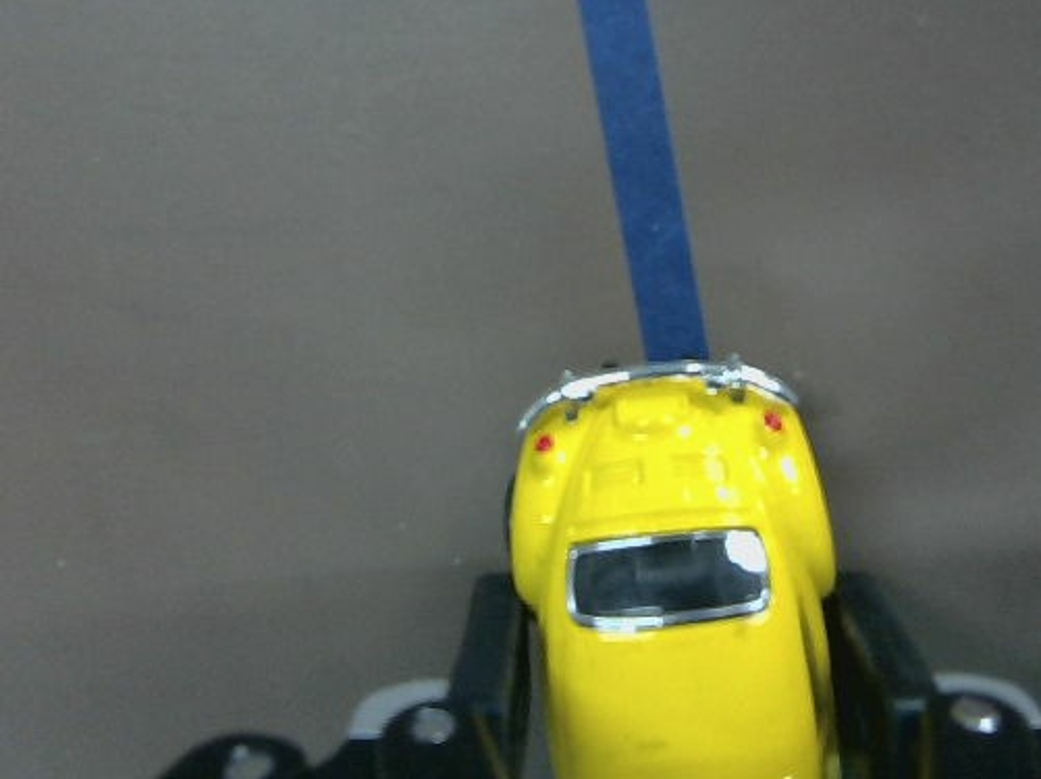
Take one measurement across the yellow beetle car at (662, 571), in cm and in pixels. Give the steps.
Physical size ≈ 4.5 cm
Endpoints: (514, 574), (834, 568)
Size in the image = √((834 − 514)² + (574 − 568)²) = 320 px
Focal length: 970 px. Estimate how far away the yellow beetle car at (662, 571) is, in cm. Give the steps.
Distance from the camera = focal length × physical size / size in the image = 970 × 4.5 / 320 = 13.6 cm
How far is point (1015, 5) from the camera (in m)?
0.135
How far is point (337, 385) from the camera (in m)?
0.164
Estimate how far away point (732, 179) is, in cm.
14.6
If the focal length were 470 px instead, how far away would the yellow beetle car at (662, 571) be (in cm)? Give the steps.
Distance from the camera = focal length × physical size / size in the image = 470 × 4.5 / 320 = 6.6 cm
